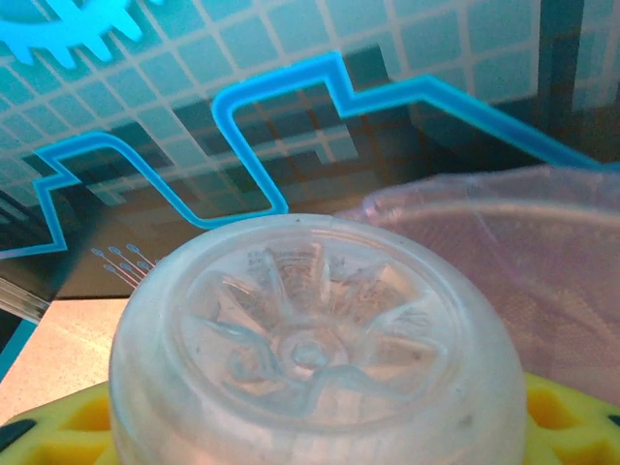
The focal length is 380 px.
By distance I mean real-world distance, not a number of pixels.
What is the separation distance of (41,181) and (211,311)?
1.516 ft

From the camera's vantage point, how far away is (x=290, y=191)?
1.188 ft

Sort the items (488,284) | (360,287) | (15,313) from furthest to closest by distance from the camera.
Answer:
(15,313) → (488,284) → (360,287)

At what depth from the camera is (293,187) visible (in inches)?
14.08

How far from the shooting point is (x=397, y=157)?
1.003 feet

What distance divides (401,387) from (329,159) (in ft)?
0.895

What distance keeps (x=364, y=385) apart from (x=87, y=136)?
0.382 meters

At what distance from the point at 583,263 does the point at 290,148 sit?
232 mm

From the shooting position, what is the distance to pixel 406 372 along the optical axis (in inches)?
2.66

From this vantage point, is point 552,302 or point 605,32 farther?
point 605,32

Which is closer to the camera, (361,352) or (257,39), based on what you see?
(361,352)

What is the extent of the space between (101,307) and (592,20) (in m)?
0.744

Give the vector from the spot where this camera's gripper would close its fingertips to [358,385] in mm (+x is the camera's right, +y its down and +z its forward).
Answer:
(7, -9, -29)

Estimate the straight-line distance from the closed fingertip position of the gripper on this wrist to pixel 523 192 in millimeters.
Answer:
102

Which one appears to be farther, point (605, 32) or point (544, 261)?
point (605, 32)

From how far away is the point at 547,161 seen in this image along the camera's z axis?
281 mm

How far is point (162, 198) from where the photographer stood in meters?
0.409

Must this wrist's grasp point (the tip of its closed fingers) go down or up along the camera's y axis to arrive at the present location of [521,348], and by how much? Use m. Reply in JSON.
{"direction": "down", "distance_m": 0.027}

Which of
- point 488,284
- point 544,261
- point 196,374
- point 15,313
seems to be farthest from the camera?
point 15,313

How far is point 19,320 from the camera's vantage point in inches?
29.73

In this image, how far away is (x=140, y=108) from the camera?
0.314 meters

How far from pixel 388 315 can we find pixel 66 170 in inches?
17.14

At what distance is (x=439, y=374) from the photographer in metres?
0.065

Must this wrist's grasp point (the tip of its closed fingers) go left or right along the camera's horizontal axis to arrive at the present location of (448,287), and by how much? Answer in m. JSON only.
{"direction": "right", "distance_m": 0.028}

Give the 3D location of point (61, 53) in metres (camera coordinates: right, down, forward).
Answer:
(-0.190, -0.139, 0.286)

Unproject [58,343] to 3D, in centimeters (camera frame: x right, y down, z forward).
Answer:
(-44.3, 18.7, 65.7)

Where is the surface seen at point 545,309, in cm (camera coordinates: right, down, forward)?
(10.6, 3.3, 17.0)
